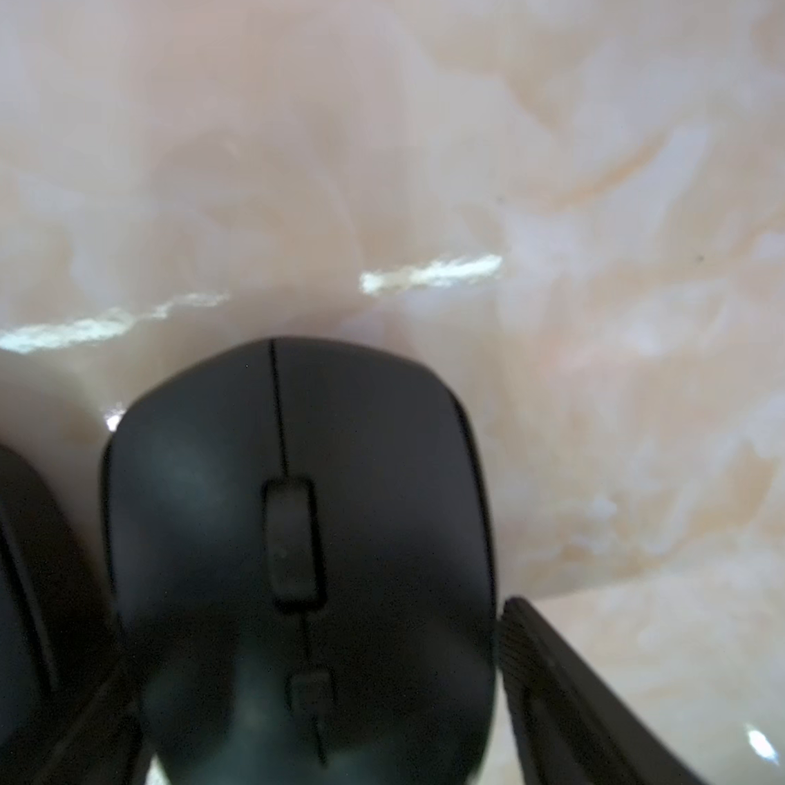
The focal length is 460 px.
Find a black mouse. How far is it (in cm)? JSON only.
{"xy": [302, 704], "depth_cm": 6.4}
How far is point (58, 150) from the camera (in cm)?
6.2
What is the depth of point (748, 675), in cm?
11.7
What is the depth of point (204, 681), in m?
0.065
